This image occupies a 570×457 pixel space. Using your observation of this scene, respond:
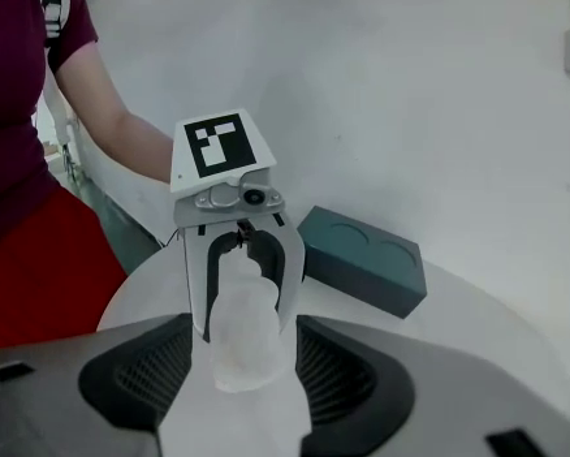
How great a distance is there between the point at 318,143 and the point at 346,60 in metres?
0.21

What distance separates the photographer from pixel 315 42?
1.201ft

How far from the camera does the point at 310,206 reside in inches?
22.67

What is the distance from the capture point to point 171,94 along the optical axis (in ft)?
2.01

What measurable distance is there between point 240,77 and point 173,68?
351mm

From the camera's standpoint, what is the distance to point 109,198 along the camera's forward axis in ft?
5.40

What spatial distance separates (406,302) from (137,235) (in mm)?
1808

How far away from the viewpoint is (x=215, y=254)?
0.535ft

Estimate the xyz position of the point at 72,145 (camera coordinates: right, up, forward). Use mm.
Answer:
(-3010, 1206, 1645)

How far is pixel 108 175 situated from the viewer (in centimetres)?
129.2

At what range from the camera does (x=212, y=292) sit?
0.480ft

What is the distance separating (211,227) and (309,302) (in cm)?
22.9

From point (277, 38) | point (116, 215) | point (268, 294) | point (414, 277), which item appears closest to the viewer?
point (268, 294)

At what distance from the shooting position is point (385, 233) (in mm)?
405

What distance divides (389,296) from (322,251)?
0.14m

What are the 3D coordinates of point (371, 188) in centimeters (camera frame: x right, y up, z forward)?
(21.4, 9.5, 47.6)

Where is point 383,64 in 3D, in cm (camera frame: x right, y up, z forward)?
(23.0, 33.9, 33.7)

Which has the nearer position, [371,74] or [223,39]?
[371,74]

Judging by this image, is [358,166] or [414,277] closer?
[414,277]

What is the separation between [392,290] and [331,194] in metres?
0.30

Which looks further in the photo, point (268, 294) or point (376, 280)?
point (376, 280)

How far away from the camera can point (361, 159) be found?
0.46 meters

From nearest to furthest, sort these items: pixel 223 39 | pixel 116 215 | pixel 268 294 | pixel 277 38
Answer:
pixel 268 294 → pixel 277 38 → pixel 223 39 → pixel 116 215
